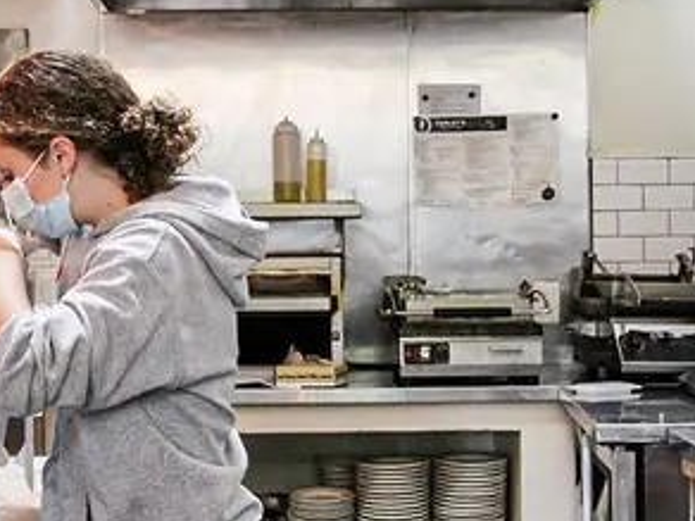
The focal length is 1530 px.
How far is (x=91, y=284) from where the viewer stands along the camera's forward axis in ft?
7.20

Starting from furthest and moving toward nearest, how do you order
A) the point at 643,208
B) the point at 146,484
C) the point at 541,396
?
1. the point at 643,208
2. the point at 541,396
3. the point at 146,484

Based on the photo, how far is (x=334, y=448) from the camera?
16.4 ft

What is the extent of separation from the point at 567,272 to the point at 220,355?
10.0 feet

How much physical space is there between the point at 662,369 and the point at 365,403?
91 cm

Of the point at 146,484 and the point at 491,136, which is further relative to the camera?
the point at 491,136

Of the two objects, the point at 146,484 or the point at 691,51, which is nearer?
the point at 146,484

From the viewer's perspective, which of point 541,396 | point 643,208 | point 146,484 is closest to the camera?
point 146,484

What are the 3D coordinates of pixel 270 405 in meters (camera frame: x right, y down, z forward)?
(-0.22, 0.42, 4.41)

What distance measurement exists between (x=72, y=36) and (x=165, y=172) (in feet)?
9.81

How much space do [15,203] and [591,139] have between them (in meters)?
3.17

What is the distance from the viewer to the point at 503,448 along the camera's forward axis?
16.7 feet

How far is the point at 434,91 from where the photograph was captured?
5.15 m

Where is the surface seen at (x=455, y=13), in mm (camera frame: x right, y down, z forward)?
(360, -828, 5134)

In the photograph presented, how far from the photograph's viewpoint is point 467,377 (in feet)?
14.8

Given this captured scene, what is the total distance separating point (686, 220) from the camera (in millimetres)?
5268

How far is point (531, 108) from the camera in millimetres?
5169

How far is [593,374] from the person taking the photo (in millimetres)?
4729

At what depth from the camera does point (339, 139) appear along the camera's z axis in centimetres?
514

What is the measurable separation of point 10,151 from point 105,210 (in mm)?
177

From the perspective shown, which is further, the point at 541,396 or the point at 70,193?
the point at 541,396

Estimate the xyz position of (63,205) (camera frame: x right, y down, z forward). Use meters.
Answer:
(-0.45, -0.09, 2.40)

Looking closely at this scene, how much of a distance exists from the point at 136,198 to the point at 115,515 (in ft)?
1.61
